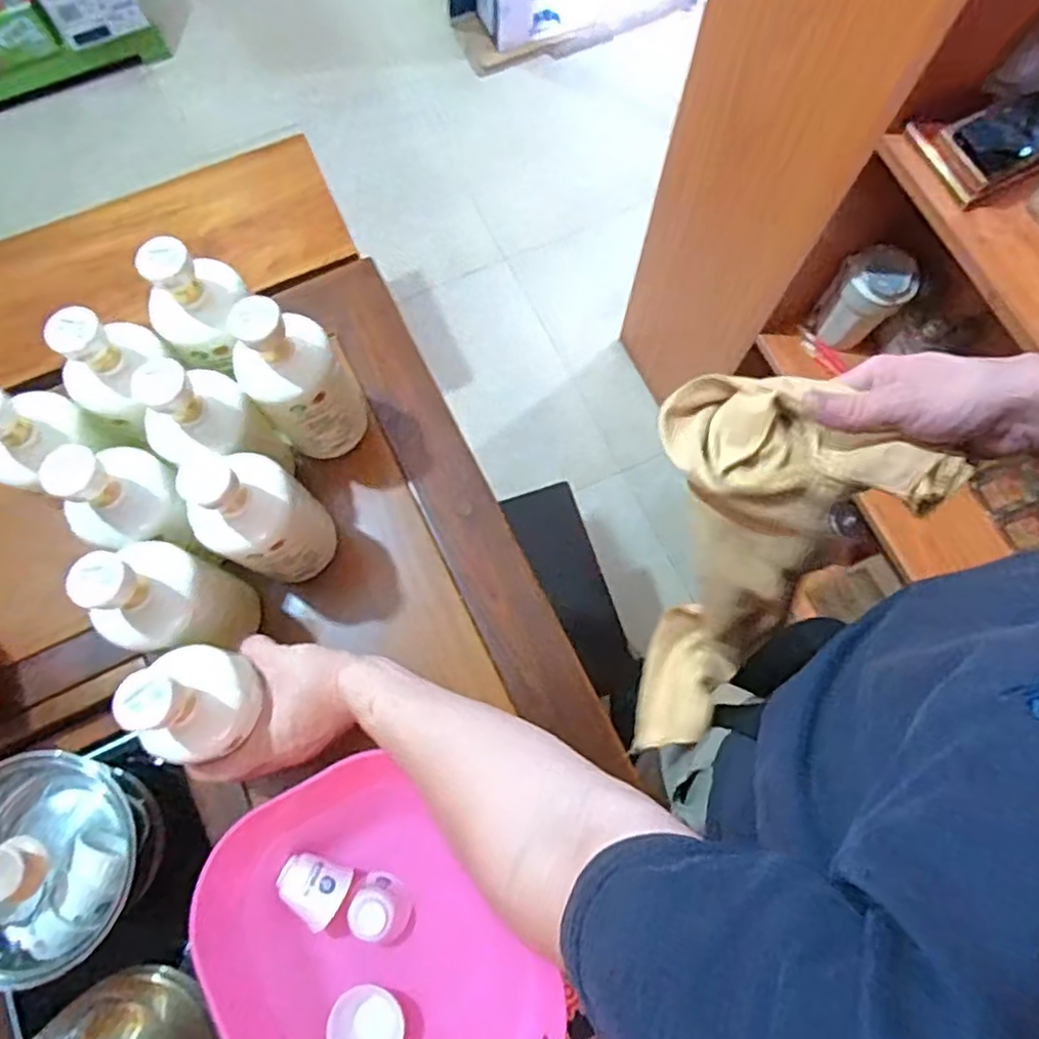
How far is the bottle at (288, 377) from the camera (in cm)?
60.1
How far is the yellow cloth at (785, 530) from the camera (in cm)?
53.3
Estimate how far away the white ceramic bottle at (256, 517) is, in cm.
56.7
